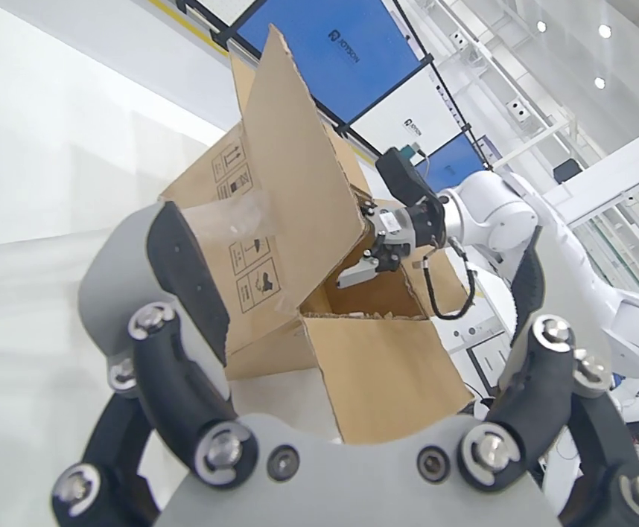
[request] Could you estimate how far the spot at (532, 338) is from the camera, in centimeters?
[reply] 7.9
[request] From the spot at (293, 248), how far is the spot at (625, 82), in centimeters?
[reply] 754.7
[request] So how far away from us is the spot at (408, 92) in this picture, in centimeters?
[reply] 318.7
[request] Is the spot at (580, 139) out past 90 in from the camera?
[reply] Yes.
